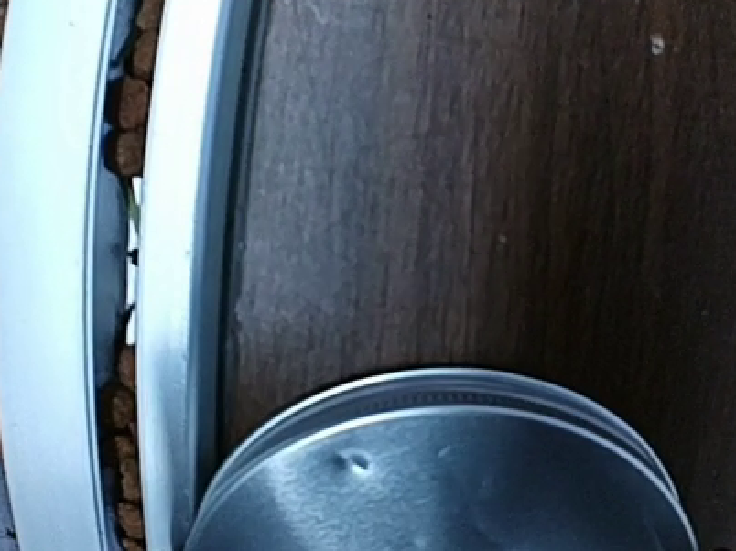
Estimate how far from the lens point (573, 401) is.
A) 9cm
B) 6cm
A) 9cm
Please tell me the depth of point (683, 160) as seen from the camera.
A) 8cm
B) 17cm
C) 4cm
A) 8cm
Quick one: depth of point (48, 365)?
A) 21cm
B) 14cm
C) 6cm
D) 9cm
D) 9cm
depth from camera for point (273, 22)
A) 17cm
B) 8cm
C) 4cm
B) 8cm
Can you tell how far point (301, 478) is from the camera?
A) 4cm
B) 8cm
B) 8cm
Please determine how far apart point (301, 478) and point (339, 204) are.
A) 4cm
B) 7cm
A) 4cm
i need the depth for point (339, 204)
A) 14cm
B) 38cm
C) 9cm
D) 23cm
C) 9cm
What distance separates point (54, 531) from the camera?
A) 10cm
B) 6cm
A) 10cm
